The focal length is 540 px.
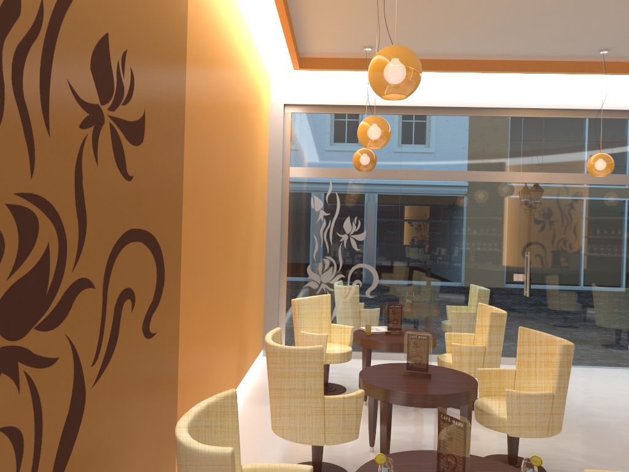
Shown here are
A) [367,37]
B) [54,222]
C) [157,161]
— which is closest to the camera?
[54,222]

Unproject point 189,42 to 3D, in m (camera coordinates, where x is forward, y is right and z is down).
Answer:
(3.58, -0.82, -1.27)

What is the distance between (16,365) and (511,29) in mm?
5841

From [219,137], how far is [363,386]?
2.30 metres

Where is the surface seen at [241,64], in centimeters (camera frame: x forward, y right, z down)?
(538, -73, -169)

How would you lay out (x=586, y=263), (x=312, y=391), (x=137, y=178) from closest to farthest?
1. (x=137, y=178)
2. (x=312, y=391)
3. (x=586, y=263)

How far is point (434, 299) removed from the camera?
7.52 meters

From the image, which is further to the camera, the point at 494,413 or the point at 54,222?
the point at 494,413

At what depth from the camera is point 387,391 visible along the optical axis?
12.3 feet

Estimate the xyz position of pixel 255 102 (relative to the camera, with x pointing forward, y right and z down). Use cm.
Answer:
(631, -69, -155)

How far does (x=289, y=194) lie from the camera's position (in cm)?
760

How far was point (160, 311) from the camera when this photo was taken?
3132 millimetres

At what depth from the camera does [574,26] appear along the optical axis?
19.0 ft

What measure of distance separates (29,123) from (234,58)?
11.6 ft

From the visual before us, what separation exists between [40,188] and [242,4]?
3.89 meters

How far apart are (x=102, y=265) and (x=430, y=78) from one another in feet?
20.0

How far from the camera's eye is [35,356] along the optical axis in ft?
6.07

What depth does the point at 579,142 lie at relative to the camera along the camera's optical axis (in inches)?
292

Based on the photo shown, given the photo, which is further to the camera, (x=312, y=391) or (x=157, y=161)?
(x=312, y=391)

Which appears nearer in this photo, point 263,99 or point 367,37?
point 367,37

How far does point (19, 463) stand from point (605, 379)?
6.93 meters

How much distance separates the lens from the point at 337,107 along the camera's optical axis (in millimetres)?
7558

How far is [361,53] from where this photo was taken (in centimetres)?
683
